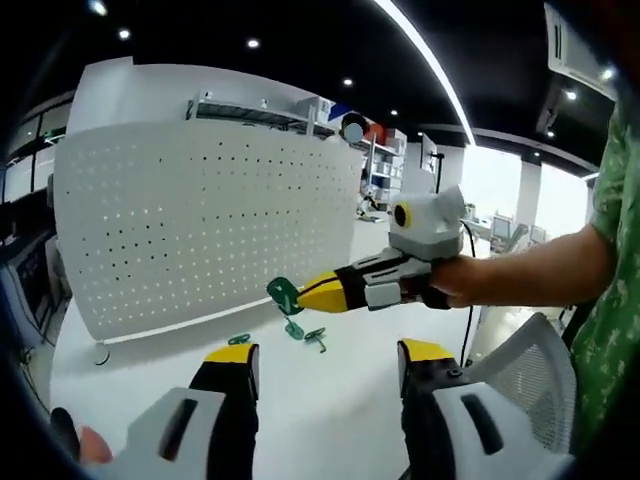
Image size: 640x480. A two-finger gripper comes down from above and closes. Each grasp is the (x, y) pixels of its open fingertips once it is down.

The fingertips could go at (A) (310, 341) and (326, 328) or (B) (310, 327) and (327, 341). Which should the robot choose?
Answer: B

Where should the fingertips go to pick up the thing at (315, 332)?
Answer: [[307, 328], [323, 344]]

